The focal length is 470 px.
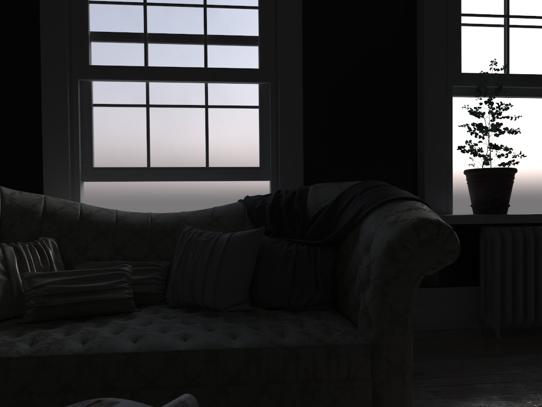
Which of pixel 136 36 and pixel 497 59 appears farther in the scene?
pixel 497 59

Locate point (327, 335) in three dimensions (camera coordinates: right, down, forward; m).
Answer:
(0.25, 0.53, 2.04)

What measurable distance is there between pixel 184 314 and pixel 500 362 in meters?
2.00

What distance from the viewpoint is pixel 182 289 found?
2525 millimetres

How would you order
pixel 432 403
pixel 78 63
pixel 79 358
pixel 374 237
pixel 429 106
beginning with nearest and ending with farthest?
pixel 79 358
pixel 374 237
pixel 432 403
pixel 78 63
pixel 429 106

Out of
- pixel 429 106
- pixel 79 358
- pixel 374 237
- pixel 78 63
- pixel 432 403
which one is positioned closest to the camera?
pixel 79 358

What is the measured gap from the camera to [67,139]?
3.28m

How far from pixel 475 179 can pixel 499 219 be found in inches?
13.5

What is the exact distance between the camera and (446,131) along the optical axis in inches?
143

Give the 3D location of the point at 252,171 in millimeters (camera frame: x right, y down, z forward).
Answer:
(-140, -306, 3509)

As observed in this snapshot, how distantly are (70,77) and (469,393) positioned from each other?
127 inches

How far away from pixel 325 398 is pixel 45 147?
2546mm

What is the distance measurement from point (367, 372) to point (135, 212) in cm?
176

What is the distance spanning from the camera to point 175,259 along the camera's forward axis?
8.68ft

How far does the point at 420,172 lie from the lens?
3.64m

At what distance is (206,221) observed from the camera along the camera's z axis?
2904 millimetres

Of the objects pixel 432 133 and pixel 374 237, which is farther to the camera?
pixel 432 133

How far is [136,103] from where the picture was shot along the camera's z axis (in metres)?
3.44

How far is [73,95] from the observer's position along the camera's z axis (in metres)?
3.31

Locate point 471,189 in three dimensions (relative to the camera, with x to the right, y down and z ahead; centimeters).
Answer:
(153, -17, 358)

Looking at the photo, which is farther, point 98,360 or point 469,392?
point 469,392

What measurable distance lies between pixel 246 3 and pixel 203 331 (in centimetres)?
249

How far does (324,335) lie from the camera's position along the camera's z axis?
203 centimetres
